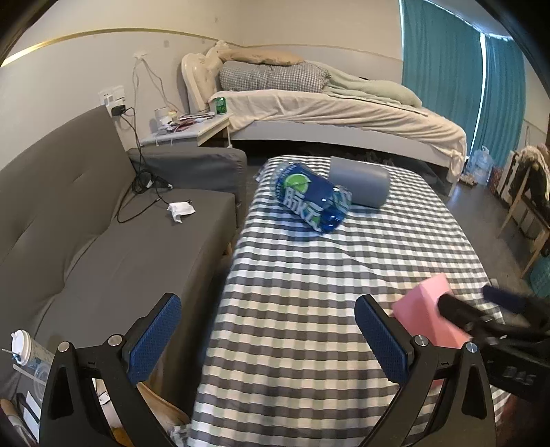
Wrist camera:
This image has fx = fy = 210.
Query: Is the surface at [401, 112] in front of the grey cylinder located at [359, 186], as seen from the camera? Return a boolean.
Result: False
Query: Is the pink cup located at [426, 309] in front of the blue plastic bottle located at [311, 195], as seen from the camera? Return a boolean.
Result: True
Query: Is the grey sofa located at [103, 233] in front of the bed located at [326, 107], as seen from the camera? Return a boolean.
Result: True
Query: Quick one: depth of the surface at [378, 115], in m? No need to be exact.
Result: About 1.07 m.
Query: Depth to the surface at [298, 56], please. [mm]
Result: About 1273 mm.
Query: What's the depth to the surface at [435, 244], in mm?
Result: About 255 mm.
